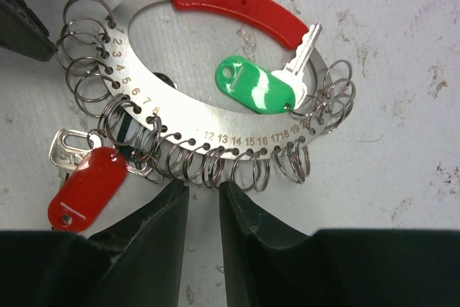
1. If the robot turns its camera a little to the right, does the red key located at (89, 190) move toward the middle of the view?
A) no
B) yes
A
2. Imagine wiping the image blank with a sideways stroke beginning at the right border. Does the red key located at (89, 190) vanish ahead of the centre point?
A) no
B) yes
A
